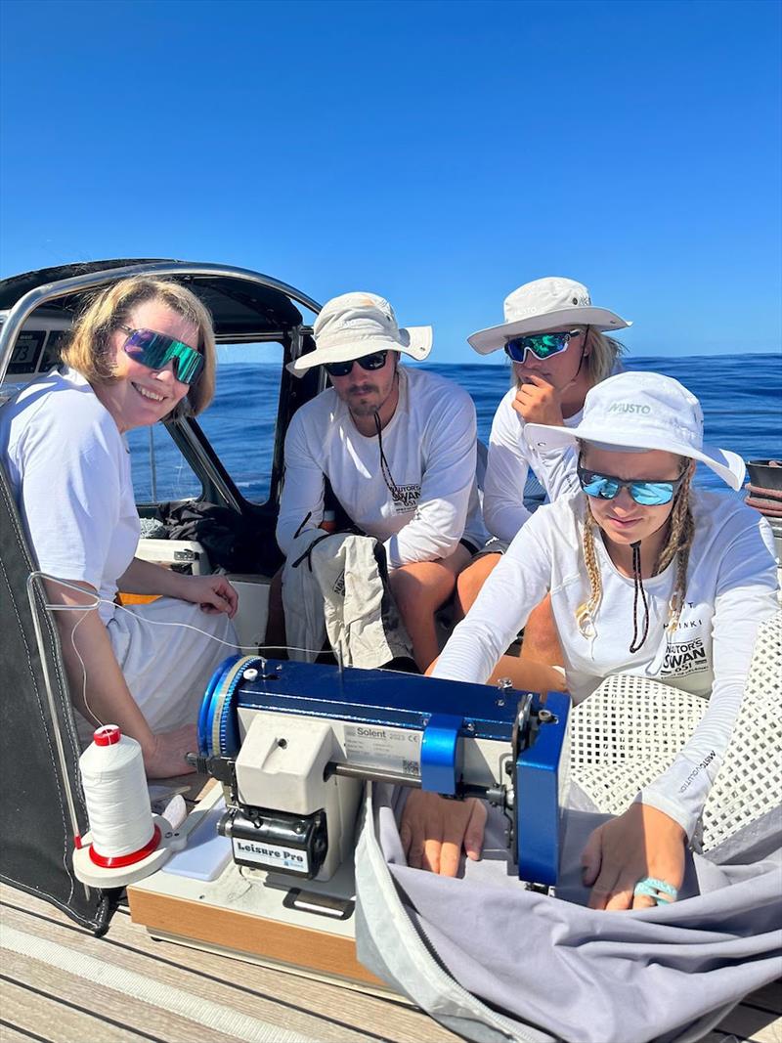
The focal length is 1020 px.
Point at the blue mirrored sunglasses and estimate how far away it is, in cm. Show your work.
Location: (631, 487)
Opposite edges: (579, 481), (675, 492)
Span in pixels = √((675 − 579)² + (492 − 481)²) = 97 px
Actual span ≈ 13.8 cm
Distance from the camera = focal length × actual span / span in pixels = 1020 × 13.8 / 97 = 145.1 cm
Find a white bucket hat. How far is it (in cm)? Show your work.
Location: (643, 422)
Opposite edges: (527, 424), (739, 456)
Span in pixels = √((739 − 527)² + (456 − 424)²) = 214 px
Actual span ≈ 30.4 cm
Distance from the camera = focal length × actual span / span in pixels = 1020 × 30.4 / 214 = 144.9 cm
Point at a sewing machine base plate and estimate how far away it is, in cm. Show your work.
Location: (254, 918)
Opposite edges: (129, 887), (386, 986)
Span in pixels = √((386 − 129)² + (986 − 887)²) = 275 px
Actual span ≈ 35.9 cm
Distance from the camera = focal length × actual span / span in pixels = 1020 × 35.9 / 275 = 133.2 cm
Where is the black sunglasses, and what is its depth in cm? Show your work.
Location: (362, 362)
Opposite edges: (325, 370), (385, 358)
Span in pixels = √((385 − 325)² + (370 − 358)²) = 61 px
Actual span ≈ 12.4 cm
Distance from the camera = focal length × actual span / span in pixels = 1020 × 12.4 / 61 = 207.3 cm
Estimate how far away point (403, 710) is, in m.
1.227
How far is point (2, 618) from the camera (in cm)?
145.0
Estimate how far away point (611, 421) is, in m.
1.446
